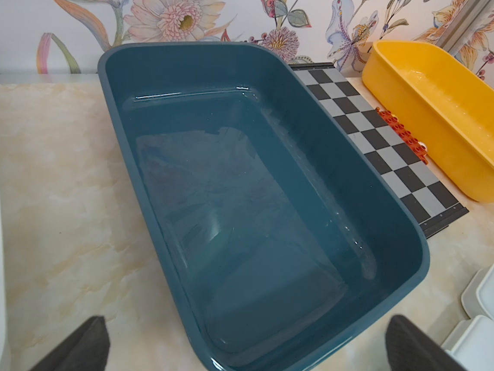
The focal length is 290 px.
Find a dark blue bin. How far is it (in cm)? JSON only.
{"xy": [291, 246], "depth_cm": 31.6}
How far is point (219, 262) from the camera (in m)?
0.282
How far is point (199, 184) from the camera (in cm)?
33.0
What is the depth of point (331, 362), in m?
0.262
